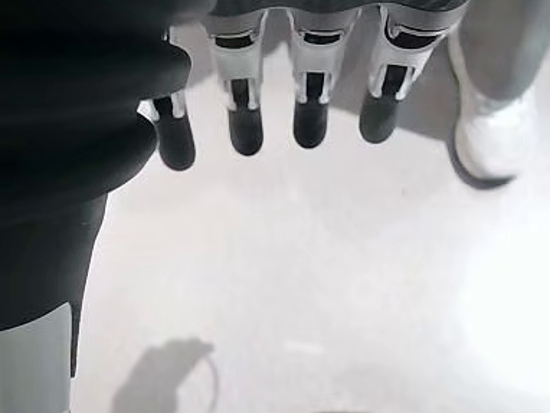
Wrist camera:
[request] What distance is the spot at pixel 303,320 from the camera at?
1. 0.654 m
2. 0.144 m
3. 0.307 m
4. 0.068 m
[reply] 1
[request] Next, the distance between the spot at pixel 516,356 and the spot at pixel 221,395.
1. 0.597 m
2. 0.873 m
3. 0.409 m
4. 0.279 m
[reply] 3
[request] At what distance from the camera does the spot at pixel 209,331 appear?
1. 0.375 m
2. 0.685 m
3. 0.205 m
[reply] 2
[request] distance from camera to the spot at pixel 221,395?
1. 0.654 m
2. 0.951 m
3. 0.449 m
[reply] 1
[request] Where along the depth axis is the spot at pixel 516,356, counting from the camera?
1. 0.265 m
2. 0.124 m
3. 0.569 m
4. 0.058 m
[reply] 3
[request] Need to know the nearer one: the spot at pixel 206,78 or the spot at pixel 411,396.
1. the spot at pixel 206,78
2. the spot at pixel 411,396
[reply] 2
